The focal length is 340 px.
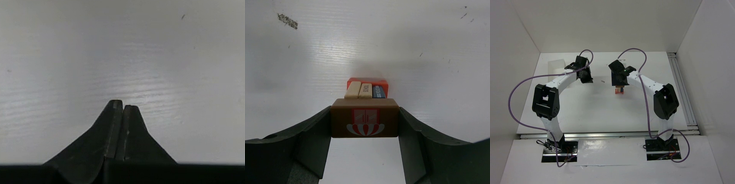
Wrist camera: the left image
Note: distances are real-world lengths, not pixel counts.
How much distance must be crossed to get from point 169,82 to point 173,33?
0.122 ft

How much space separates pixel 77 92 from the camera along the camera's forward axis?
230 mm

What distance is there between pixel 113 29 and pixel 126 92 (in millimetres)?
47

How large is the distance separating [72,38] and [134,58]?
45mm

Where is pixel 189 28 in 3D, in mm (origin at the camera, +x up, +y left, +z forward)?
(45, -47, 235)

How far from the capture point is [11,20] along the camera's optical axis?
7.80 inches

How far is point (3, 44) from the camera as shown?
20.2cm

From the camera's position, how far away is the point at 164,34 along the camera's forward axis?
0.231 meters

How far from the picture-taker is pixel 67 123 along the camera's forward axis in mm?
237

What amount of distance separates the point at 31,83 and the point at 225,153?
0.178m

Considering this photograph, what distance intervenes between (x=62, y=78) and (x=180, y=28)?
8.8 centimetres

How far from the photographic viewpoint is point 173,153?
0.278m

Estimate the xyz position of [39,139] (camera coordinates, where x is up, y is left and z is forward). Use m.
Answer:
(-0.032, 0.057, 0.236)

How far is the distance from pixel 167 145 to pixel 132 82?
0.066 metres

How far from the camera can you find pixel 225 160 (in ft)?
0.983

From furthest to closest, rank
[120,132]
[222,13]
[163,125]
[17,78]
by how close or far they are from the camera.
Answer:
[163,125], [222,13], [17,78], [120,132]

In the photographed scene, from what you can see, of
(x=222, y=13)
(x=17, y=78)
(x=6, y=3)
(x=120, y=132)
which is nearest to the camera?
(x=120, y=132)

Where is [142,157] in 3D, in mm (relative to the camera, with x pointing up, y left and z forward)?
(-17, -5, 86)

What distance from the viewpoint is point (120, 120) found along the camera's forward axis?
12.0 cm

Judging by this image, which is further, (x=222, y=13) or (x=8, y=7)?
(x=222, y=13)

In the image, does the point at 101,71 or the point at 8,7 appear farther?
the point at 101,71

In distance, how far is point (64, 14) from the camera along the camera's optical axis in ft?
0.674

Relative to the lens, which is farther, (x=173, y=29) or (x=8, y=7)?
(x=173, y=29)
